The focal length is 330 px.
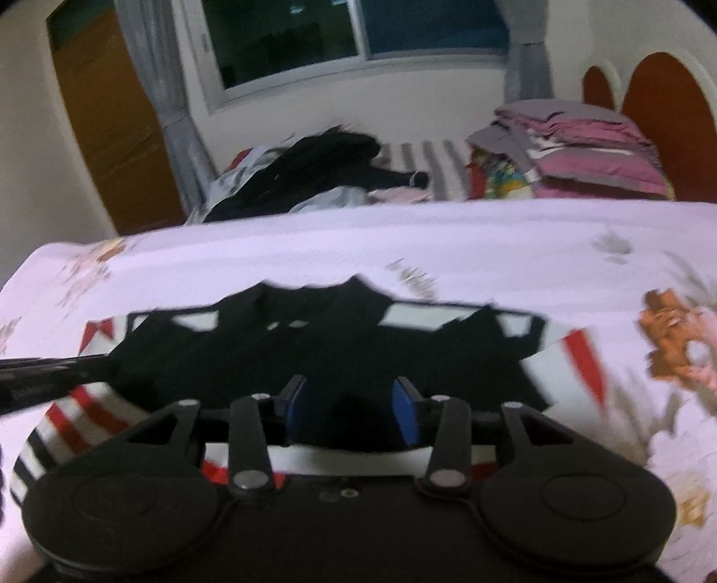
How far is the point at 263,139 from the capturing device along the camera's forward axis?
1.621 metres

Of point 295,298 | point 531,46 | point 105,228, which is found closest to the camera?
point 295,298

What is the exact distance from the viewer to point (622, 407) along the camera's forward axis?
165 millimetres

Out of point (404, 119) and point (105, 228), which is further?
point (105, 228)

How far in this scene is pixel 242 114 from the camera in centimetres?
153.7

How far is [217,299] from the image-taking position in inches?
12.84

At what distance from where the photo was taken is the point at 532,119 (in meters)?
0.765

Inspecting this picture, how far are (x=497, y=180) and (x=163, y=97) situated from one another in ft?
5.567

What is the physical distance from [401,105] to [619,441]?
1.697 meters

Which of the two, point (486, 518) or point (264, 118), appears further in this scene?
point (264, 118)

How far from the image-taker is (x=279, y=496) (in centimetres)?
5.2

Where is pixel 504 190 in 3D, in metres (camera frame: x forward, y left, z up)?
(0.854, -0.440, 0.334)

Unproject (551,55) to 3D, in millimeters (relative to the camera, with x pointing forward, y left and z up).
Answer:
(1064, -982, 1235)

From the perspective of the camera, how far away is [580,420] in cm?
15.7

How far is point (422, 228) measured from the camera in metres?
0.354

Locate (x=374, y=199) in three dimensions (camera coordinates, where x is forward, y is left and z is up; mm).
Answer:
(970, -67, 320)

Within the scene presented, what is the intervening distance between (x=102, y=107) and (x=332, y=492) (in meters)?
2.449

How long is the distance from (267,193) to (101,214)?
1909mm

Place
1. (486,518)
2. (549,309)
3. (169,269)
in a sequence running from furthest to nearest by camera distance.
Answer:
(169,269) → (549,309) → (486,518)

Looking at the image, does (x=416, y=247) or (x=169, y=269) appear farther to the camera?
(x=169, y=269)

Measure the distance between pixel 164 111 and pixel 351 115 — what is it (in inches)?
40.87

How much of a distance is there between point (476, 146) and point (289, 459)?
124.2 centimetres

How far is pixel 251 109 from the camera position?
4.982 feet
